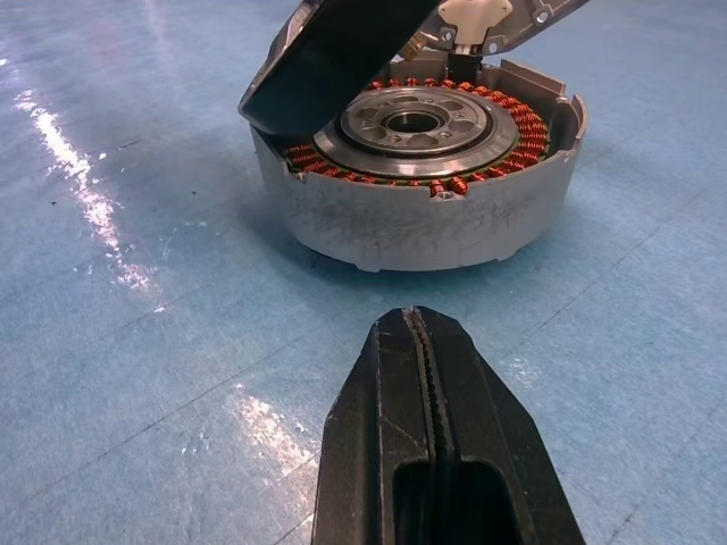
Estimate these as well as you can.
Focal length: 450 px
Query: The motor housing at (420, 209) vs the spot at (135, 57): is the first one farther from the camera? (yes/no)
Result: no
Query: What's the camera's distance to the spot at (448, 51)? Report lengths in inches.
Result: It's roughly 5.9 in from the lens.
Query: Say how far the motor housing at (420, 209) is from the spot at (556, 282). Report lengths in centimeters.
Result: Estimated: 4.7 cm.
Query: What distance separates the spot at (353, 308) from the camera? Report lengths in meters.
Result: The camera is 0.114 m from the spot at (353, 308).
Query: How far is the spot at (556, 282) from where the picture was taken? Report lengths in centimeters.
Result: I'd estimate 11.7 cm.
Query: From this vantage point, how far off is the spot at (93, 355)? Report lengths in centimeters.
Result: Looks like 10.7 cm.
